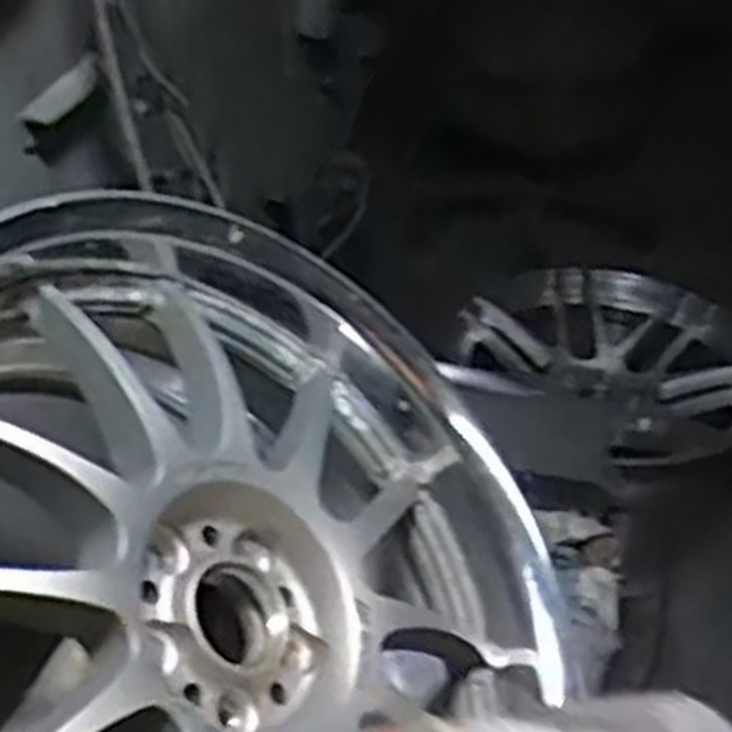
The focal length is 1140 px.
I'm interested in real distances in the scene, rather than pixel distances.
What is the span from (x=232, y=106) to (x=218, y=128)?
2.9cm

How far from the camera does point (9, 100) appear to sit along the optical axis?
90.0 cm

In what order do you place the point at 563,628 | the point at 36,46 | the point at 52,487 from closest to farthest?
the point at 52,487 < the point at 563,628 < the point at 36,46

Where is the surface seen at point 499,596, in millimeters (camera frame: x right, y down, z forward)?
(89, 155, 770)

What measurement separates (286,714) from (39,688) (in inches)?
7.63

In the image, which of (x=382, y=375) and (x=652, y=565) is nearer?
(x=382, y=375)

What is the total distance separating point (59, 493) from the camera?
557mm

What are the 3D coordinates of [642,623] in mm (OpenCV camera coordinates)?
(383, 362, 1625)

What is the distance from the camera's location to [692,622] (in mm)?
1623

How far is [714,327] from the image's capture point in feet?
5.420

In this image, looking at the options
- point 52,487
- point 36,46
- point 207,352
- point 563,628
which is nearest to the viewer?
point 52,487

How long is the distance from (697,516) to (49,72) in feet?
3.495

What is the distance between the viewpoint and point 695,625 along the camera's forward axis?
1.627 m

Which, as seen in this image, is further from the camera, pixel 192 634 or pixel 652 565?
pixel 652 565

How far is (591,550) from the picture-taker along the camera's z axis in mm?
854

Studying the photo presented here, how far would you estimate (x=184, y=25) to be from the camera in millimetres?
1073

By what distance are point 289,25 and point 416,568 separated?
0.783m

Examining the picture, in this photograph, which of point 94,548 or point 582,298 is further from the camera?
point 582,298

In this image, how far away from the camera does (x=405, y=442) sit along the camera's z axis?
0.789 meters

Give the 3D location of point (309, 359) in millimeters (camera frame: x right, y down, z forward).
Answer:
(-39, -4, 762)

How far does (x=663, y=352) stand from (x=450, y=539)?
100.5cm

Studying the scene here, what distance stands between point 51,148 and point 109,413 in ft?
1.351

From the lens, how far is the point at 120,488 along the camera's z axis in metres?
0.566
